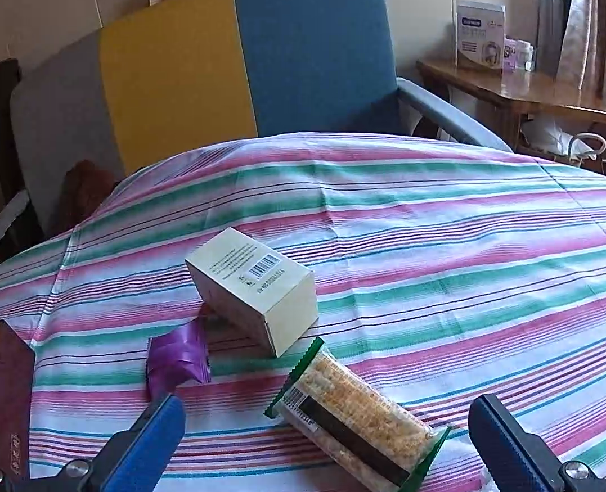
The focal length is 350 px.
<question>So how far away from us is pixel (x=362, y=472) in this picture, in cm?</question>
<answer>About 15.4 cm</answer>
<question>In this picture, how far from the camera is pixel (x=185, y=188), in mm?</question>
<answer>About 389 mm</answer>
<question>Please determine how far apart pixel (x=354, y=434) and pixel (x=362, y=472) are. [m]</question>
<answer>About 0.022 m</answer>
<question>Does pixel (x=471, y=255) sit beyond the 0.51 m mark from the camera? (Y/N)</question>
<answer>N</answer>
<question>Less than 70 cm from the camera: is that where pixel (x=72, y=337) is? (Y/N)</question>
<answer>Y</answer>
